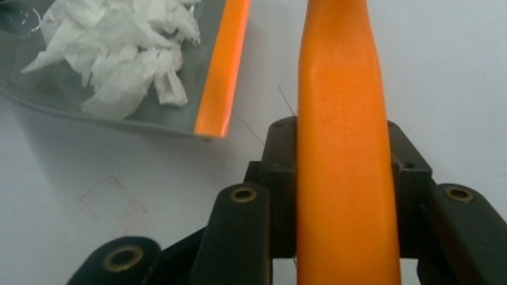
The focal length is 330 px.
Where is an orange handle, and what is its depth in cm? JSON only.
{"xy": [348, 249], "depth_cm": 7.0}
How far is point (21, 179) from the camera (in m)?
0.218
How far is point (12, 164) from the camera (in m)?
0.225
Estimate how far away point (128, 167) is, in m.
0.222
